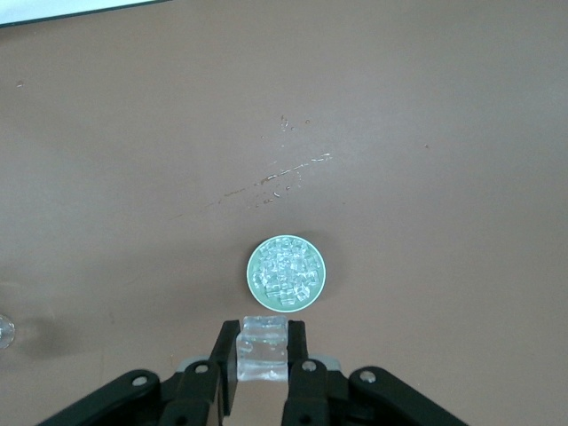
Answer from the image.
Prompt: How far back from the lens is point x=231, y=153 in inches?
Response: It's 24.4 inches away.

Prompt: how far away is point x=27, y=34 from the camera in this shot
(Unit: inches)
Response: 23.5 inches, roughly.

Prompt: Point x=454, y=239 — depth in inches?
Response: About 25.1 inches.

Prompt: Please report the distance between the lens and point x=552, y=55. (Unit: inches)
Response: The camera is 24.1 inches from point x=552, y=55.

